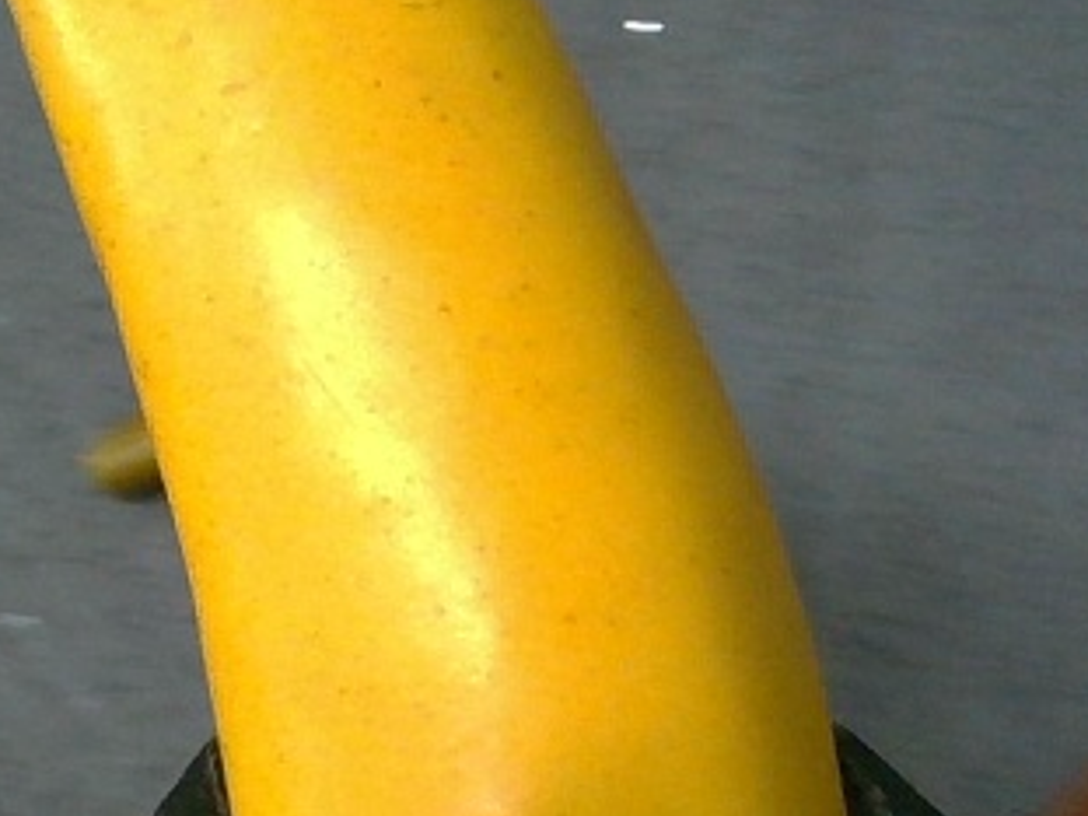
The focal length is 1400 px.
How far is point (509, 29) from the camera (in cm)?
8.8
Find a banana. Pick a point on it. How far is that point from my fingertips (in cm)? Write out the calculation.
Where the fingertips would meet: at (465, 764), depth ≈ 10.0 cm
Banana: at (390, 474), depth ≈ 7.6 cm
Forward = object depth - fingertip depth = 7.6 - 10.0 = -2.4 cm
Right of the fingertips ≈ -0.6 cm
Down from the fingertips ≈ -2.1 cm
Total distance = √(forward² + right² + down²) = √((-2.4)² + (-0.6)² + (-2.1)²) = 3.2 cm
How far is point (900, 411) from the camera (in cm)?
29.9
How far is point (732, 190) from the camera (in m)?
0.35
